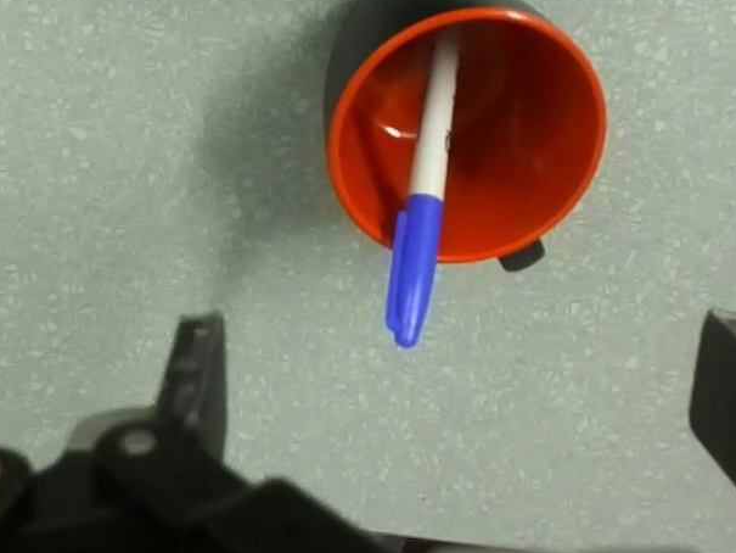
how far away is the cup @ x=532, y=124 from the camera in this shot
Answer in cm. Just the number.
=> 33.2
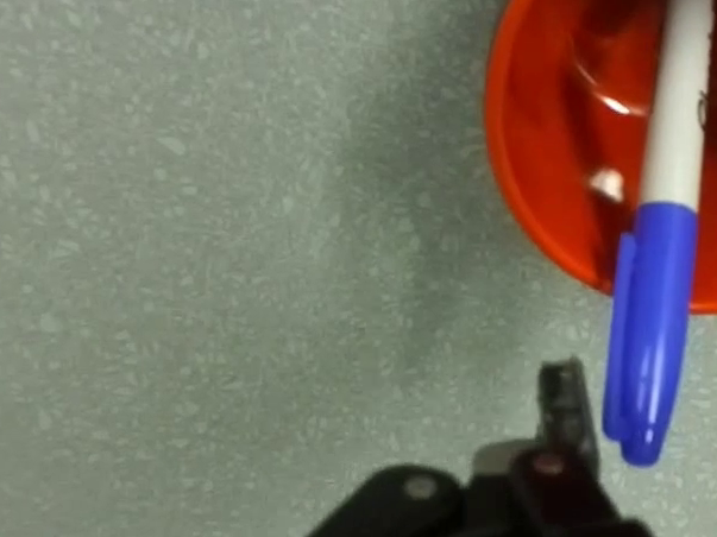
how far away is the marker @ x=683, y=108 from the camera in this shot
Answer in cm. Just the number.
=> 17.0
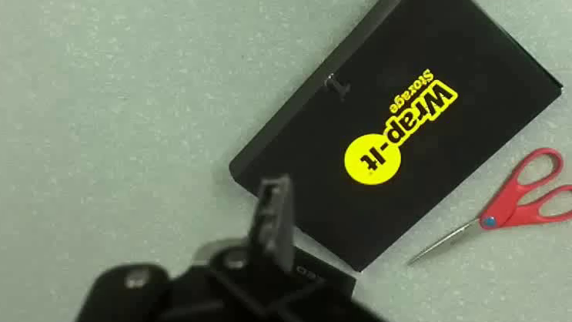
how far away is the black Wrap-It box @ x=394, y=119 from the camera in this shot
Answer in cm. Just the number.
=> 49.2
